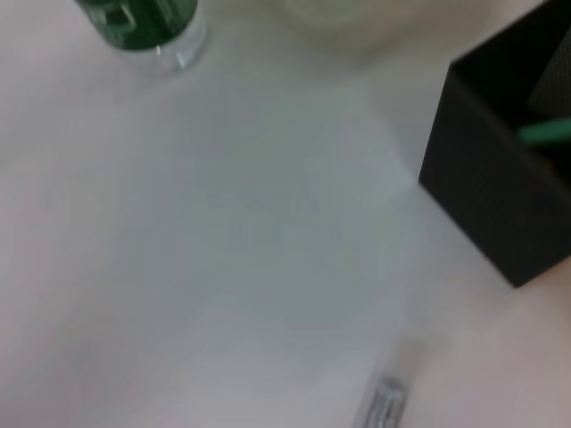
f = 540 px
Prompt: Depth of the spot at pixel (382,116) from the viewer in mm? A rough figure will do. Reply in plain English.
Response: Its depth is about 292 millimetres.

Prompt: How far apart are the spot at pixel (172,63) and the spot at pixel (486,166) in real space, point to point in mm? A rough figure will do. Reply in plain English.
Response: Around 189 millimetres, point to point.

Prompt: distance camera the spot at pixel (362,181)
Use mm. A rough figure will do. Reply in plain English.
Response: Roughly 281 millimetres.

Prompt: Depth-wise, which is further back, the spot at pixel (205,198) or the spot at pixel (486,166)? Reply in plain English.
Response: Looks like the spot at pixel (205,198).

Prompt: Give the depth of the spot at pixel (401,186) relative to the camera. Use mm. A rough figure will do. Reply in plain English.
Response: It's 277 millimetres away.

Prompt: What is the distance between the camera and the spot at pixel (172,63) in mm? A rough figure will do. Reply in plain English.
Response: Looks like 306 millimetres.

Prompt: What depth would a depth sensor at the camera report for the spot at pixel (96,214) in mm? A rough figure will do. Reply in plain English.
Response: That's 295 millimetres.

